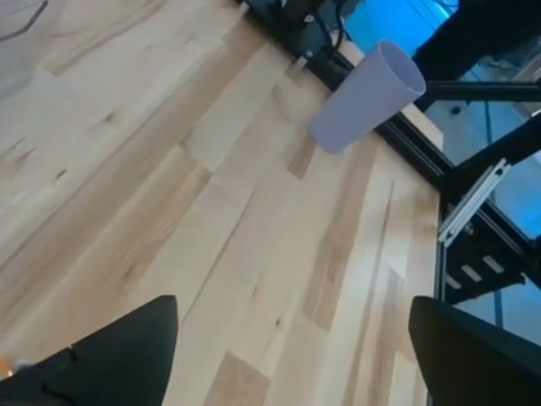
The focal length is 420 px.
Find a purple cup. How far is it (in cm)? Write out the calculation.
Pixel: (384, 84)
Edges: (322, 146), (410, 58)
Size in the image = sqrt((410 - 322)**2 + (146 - 58)**2) = 124 px
Actual size ~ 14.5 cm
Distance = focal length * actual size / size in the image = 420 * 14.5 / 124 = 49.1 cm
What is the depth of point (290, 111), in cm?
53.6
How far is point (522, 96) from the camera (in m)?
0.551
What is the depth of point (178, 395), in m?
0.294
